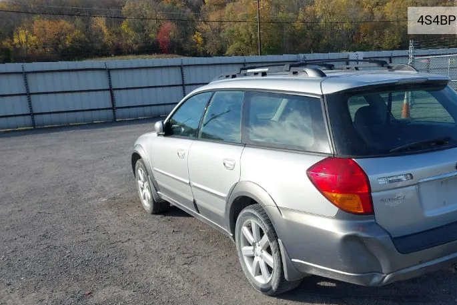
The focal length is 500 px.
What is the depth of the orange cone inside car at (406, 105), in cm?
394.9
